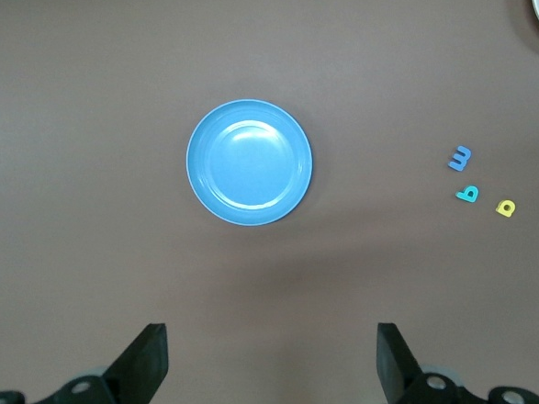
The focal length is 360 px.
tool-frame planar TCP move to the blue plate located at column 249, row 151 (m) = left: 0.065 and up: 0.098
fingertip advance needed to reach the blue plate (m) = 0.417
